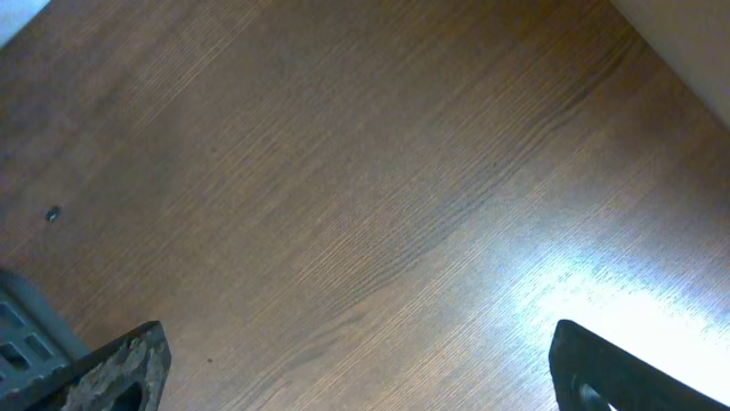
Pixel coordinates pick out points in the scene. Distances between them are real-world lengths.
From the point at (427, 113) to the point at (149, 161) it is 267 millimetres.
The distance separating the point at (702, 315) and the point at (92, 131) is roughly 609 millimetres.
Seen from the camera, the point at (82, 139) lies at a depth of 350 millimetres.
A straight line from the point at (622, 346) to the point at (82, 139) would be 554 millimetres long.
